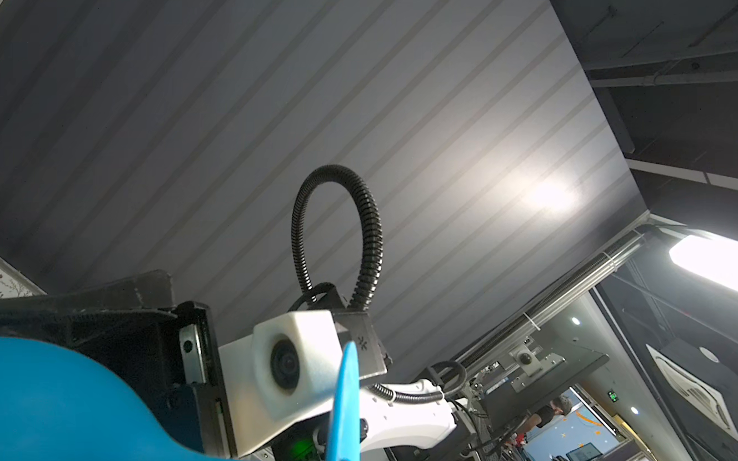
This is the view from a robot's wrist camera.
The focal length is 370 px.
> pixel (x=277, y=320) further from lens than pixel (x=23, y=202)
Options: No | Yes
No
> Tell me the distance from the viewpoint to pixel (x=24, y=160).
Options: 83.2 centimetres | 57.2 centimetres
57.2 centimetres
> Pixel (x=540, y=369) or pixel (x=527, y=11), farther from camera?
Options: pixel (x=540, y=369) | pixel (x=527, y=11)
pixel (x=540, y=369)
> So how far away from us is pixel (x=268, y=149) in this picture?
Options: 98.3 centimetres | 150.3 centimetres | 64.3 centimetres | 42.1 centimetres
64.3 centimetres
> Measure the straight-line distance from pixel (x=540, y=369) to pixel (x=277, y=320).
Options: 296.5 centimetres | 79.5 centimetres | 153.6 centimetres | 572.5 centimetres
79.5 centimetres
> distance camera pixel (x=596, y=362)
Options: 21.5 centimetres | 68.0 centimetres | 12.1 centimetres | 38.2 centimetres
68.0 centimetres
